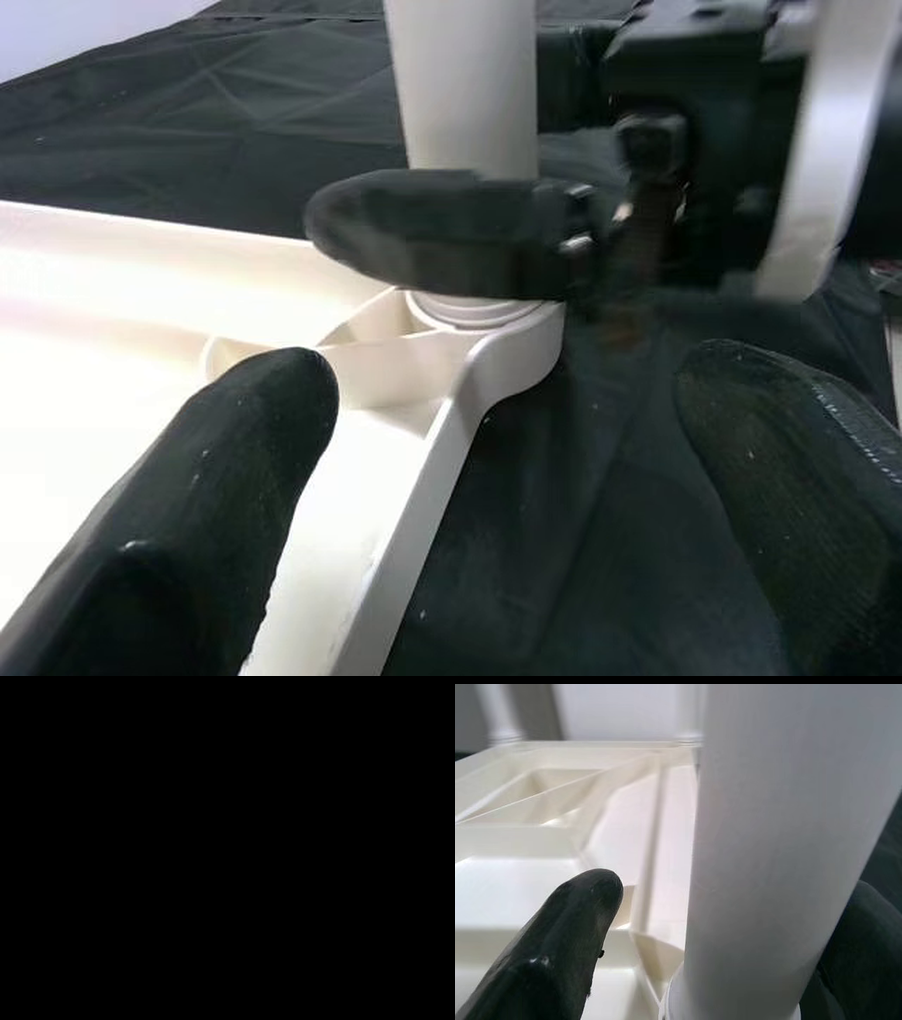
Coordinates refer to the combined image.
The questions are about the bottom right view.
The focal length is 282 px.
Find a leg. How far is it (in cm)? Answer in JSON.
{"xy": [783, 844], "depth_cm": 5.1}
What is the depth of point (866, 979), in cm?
6.1
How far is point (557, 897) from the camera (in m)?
0.071
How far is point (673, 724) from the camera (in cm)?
46.5
